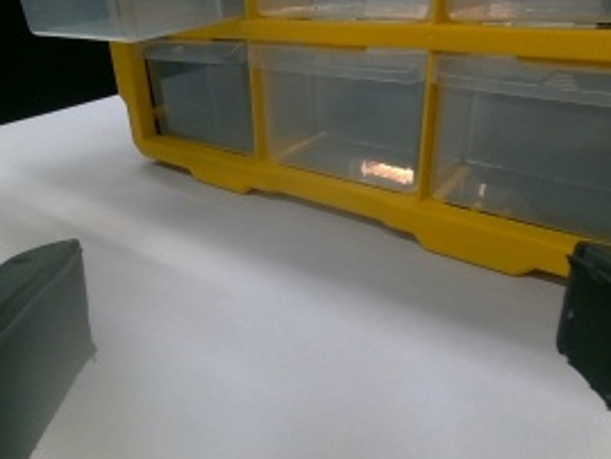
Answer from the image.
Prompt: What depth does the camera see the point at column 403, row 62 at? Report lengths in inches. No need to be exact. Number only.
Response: 10

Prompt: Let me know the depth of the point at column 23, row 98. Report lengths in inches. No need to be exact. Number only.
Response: 25

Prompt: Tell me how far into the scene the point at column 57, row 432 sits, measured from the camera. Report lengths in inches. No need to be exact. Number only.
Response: 7

